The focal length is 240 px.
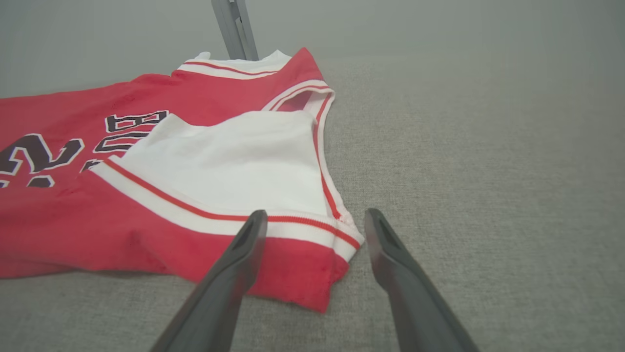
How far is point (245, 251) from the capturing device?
81mm

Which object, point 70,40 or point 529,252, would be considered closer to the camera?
point 529,252

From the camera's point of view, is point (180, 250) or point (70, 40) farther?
point (70, 40)

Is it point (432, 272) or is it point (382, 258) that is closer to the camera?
point (382, 258)

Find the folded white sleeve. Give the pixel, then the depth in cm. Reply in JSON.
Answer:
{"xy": [234, 161], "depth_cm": 15.1}

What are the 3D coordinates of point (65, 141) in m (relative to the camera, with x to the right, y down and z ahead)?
(-0.220, -0.048, 0.207)

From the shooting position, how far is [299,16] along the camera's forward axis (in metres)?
0.52

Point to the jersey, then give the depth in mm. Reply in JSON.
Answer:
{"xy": [286, 163], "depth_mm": 147}

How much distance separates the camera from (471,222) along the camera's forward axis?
12.8cm

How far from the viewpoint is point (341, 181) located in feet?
0.49

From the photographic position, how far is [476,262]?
0.378ft

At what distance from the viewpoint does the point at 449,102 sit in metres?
0.20

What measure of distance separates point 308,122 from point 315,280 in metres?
0.10

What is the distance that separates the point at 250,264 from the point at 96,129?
9.25 inches

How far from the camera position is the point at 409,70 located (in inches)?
10.12

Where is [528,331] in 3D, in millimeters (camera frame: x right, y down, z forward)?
(90, 57, 96)

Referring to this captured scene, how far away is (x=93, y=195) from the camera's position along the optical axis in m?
0.14

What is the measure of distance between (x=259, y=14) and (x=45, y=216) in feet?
1.90

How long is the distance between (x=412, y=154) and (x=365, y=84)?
0.11m
